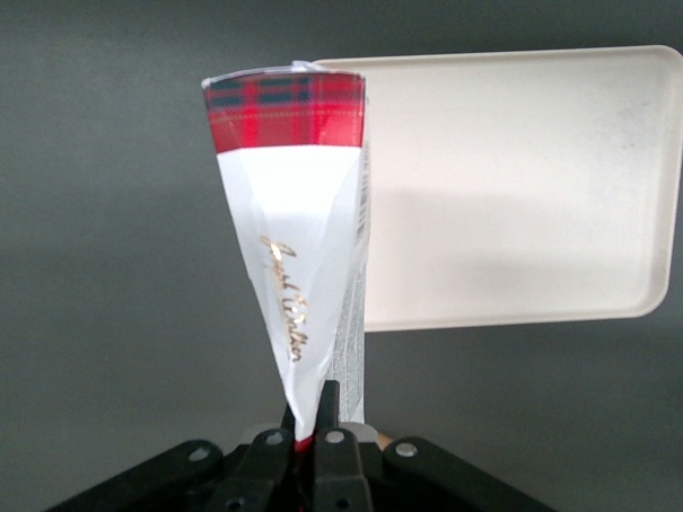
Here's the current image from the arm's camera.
The distance of the box seen at (290, 244) from the spot at (138, 477) is about 7 centimetres.
The distance from the camera to the dark table seen at (94, 210) exceeds that to the box seen at (290, 244) by 32 centimetres.
The camera is separated from the spot at (452, 230) by 44 centimetres.
The spot at (199, 259) appears at a camera distance of 45 centimetres.
From the dark table seen at (94, 210) to the spot at (25, 321) it is 15 centimetres.
A straight line from the spot at (57, 364) to the spot at (452, 230) would be 44 centimetres long.
Comparing how far the spot at (138, 477) and the spot at (356, 293) are from the camera, the farther is the spot at (356, 293).
The range from the camera to the spot at (278, 80) is 11 centimetres.
